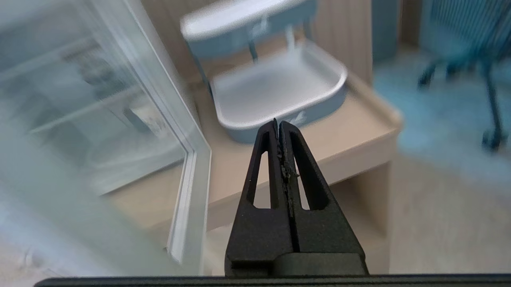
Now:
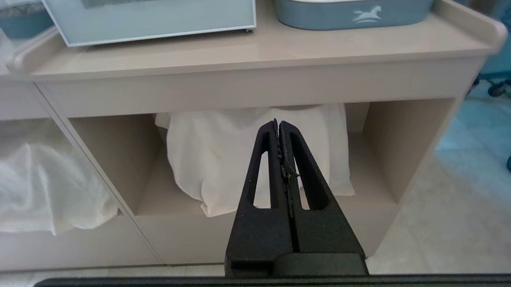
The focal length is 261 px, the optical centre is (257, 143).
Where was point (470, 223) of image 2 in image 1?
[467, 212]
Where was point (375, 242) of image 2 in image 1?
[384, 267]
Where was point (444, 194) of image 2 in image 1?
[435, 190]
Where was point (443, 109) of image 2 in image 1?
[386, 169]
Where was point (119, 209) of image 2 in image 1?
out of view
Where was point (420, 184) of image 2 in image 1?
[411, 187]
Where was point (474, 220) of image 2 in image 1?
[470, 207]
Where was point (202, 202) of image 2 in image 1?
out of view
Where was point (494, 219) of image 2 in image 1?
[486, 200]
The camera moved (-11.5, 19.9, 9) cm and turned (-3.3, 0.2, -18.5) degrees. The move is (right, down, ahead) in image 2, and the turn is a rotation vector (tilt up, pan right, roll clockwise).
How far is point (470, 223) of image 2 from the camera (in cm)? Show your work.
Match in image 1: (467, 212)
Lens distortion: small
Without the rotation = (467, 212) rotated by (3.3, -0.2, 18.5) degrees = (432, 257)
Disparity in x = 432 - 470 = -38 px
Pixels from centre = 432 - 257 = 175 px
Depth = (focal length * move right - pixels from centre * move ahead) / disparity = (261 * (-11.5) - 175 * 9) / (-38) = (-3001.5 - 1575) / (-38) = -4576.5 / (-38) = 120.4 cm
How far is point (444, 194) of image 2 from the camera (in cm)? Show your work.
Match in image 1: (435, 190)
Lens distortion: small
Without the rotation = (435, 190) rotated by (3.3, -0.2, 18.5) degrees = (410, 228)
Disparity in x = 410 - 444 = -34 px
Pixels from centre = 410 - 257 = 153 px
Depth = (focal length * move right - pixels from centre * move ahead) / disparity = (261 * (-11.5) - 153 * 9) / (-34) = (-3001.5 - 1377) / (-34) = -4378.5 / (-34) = 128.8 cm
